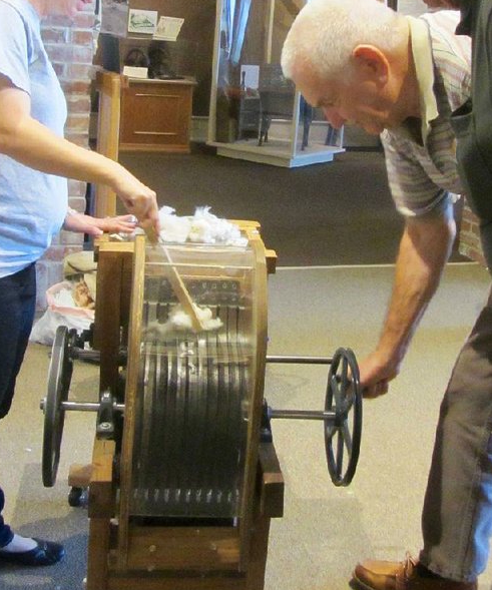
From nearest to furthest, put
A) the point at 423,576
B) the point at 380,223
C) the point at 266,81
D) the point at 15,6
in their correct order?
the point at 15,6 < the point at 423,576 < the point at 380,223 < the point at 266,81

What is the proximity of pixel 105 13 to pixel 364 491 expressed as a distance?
720cm

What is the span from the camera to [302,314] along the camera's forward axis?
4.31 m

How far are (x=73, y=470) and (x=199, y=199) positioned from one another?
15.1ft

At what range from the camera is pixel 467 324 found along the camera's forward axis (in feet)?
14.2

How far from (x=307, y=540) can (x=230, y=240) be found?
941mm

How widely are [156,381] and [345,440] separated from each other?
411 mm

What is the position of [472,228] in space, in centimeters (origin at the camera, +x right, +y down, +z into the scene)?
(126, -37, 496)

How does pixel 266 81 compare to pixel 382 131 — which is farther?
pixel 266 81

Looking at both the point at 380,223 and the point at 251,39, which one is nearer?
the point at 380,223

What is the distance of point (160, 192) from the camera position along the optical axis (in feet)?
22.5

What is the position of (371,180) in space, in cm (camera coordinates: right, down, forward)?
(114, -104, 813)

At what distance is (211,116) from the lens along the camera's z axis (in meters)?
9.23

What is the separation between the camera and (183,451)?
1.69 m

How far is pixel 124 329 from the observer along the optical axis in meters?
2.07

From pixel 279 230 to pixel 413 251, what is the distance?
4.00m

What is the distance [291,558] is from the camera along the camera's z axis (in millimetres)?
2349

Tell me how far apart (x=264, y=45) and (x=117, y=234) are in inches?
286

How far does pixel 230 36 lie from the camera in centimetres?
904

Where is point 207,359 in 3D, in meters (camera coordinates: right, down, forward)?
(-0.07, 0.12, 1.68)

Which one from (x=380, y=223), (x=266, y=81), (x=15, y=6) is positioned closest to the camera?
(x=15, y=6)

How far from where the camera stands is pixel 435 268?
1.93 m
